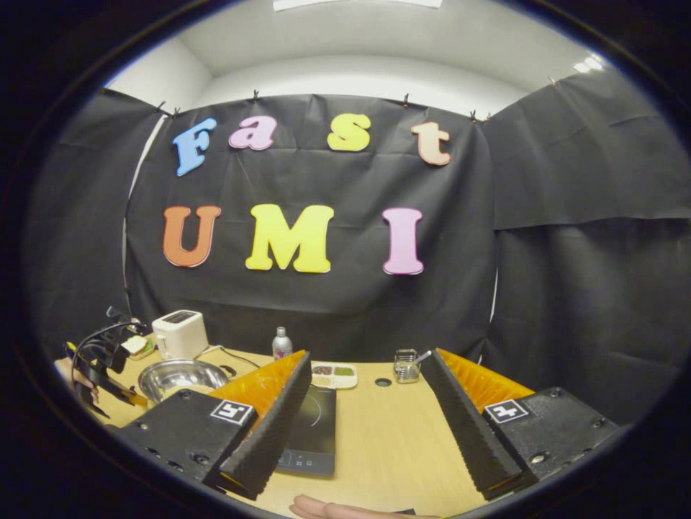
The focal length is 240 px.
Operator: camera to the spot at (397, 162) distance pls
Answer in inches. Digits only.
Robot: 36.0
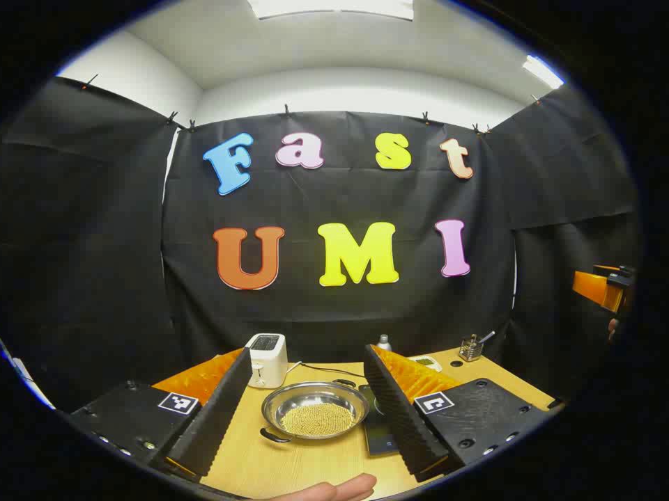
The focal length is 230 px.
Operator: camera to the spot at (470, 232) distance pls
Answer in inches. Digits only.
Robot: 36.3
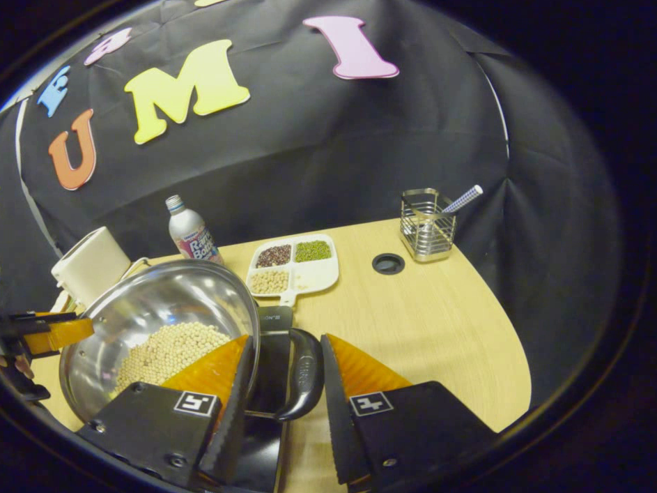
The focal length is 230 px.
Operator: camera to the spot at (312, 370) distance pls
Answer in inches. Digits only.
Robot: 4.3
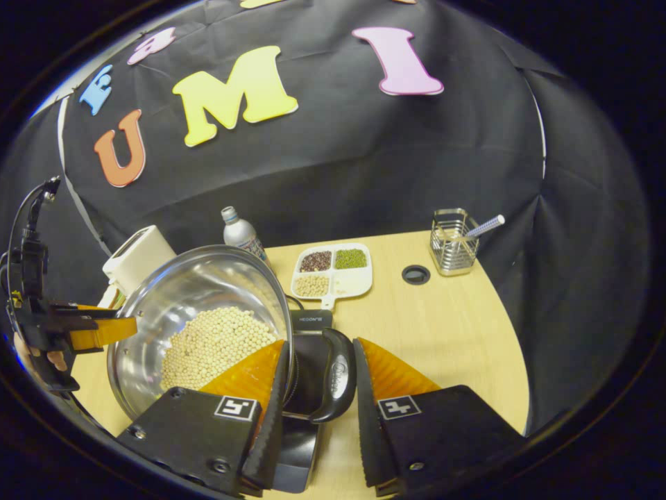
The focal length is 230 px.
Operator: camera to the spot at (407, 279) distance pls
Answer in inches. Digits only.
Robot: 15.5
